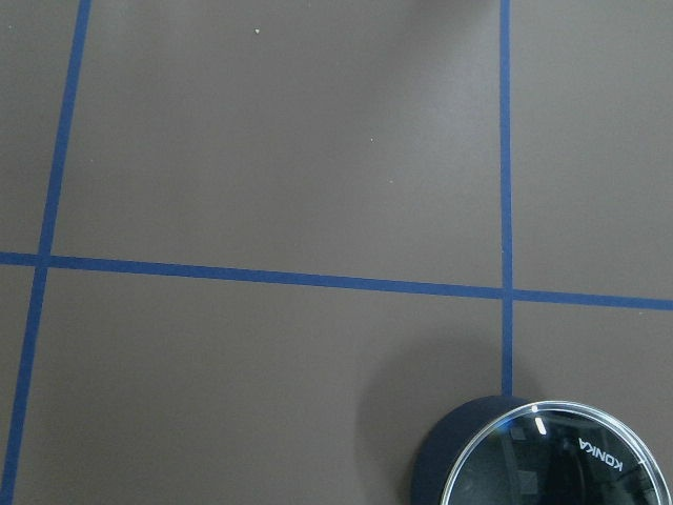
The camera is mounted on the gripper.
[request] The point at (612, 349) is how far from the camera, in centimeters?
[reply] 45.2 centimeters
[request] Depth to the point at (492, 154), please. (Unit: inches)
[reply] 18.2 inches
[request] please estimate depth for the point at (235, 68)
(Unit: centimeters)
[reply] 44.2 centimeters
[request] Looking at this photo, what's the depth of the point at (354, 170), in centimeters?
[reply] 44.4 centimeters
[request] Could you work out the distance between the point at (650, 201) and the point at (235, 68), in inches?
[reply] 16.5 inches
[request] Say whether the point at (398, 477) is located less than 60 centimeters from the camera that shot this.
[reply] yep
